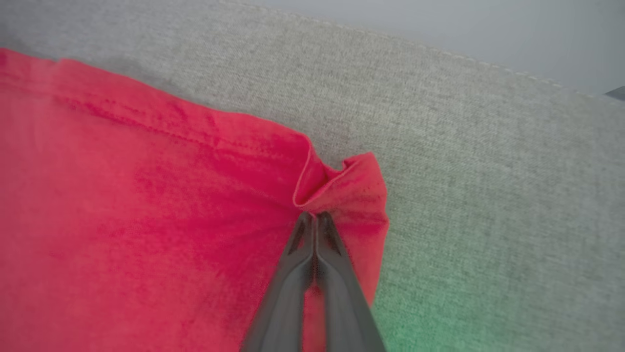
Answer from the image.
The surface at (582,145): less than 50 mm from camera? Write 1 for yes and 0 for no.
0

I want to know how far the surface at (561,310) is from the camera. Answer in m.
Looks like 0.098 m.

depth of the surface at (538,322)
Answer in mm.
Maybe 98 mm.

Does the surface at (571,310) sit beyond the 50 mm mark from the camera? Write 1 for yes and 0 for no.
1

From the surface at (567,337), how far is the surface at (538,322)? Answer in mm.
15 mm

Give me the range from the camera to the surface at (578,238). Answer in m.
0.102 m, roughly.

